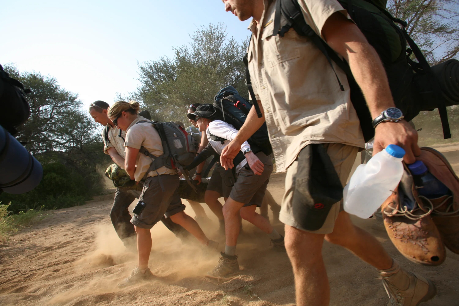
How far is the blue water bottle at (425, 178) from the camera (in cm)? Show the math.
Edge pixels: (408, 165), (439, 197)
Physical span ~ 19.5 cm
Apparent span = sqrt((439 - 408)**2 + (197 - 165)**2) = 45 px
Focal length ~ 300 px
Depth = focal length * physical span / apparent span = 300 * 19.5 / 45 = 130.0 cm
